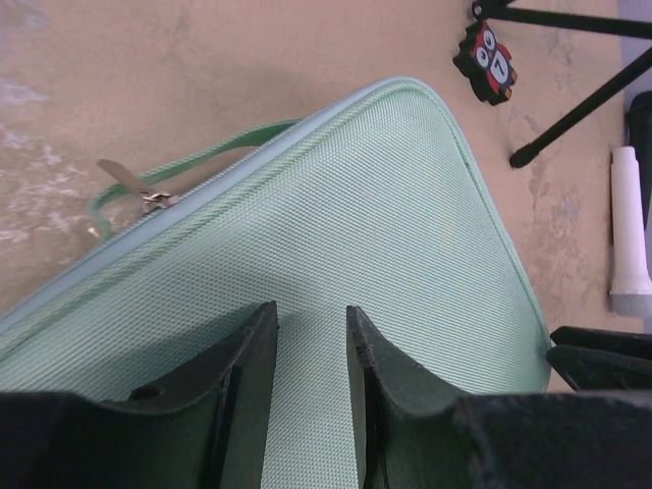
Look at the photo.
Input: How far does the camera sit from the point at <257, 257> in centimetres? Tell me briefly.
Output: 14.6 centimeters, roughly.
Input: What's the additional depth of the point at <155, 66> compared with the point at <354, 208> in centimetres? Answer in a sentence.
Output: Depth difference is 4.1 centimeters.
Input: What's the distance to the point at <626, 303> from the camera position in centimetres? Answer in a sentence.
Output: The point at <626, 303> sits about 51.7 centimeters away.
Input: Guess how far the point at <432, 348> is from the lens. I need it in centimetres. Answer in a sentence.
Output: The depth is 19.6 centimeters.
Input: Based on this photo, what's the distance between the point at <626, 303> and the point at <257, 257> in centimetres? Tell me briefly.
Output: About 56.0 centimeters apart.
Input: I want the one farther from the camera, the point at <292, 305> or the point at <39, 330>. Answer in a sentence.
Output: It's the point at <292, 305>.
